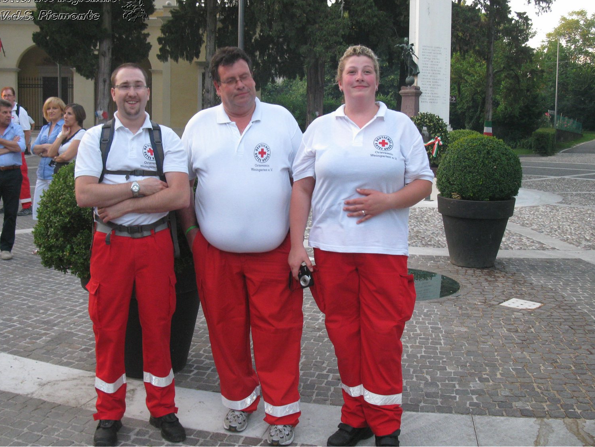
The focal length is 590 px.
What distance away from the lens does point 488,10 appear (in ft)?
121

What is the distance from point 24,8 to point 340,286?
33265 mm

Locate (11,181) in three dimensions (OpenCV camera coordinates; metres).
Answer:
(-3.63, -0.53, 7.55)

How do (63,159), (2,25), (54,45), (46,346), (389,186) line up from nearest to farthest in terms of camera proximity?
(389,186), (46,346), (63,159), (54,45), (2,25)

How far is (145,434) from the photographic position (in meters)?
3.37

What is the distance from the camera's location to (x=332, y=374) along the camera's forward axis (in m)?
4.20

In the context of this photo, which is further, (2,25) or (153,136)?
(2,25)

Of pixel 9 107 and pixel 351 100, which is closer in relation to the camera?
pixel 351 100

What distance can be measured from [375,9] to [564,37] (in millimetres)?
48657

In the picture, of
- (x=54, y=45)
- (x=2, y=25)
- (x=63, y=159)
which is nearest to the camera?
(x=63, y=159)

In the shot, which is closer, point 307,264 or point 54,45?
point 307,264

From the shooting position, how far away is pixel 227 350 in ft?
11.3

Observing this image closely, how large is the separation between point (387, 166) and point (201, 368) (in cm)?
216

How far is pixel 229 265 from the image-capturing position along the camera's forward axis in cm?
338

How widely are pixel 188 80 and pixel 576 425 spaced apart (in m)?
32.6

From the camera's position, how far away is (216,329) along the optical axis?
3.44 metres

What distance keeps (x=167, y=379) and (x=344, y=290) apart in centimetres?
117

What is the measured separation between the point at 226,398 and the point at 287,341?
52cm

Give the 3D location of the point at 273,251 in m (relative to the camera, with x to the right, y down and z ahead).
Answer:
(-0.14, 0.16, 3.39)

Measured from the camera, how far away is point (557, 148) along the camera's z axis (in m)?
42.8

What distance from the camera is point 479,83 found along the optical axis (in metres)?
45.7

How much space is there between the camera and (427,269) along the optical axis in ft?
23.5

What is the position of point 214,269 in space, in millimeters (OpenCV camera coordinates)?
(-474, 263, 3387)
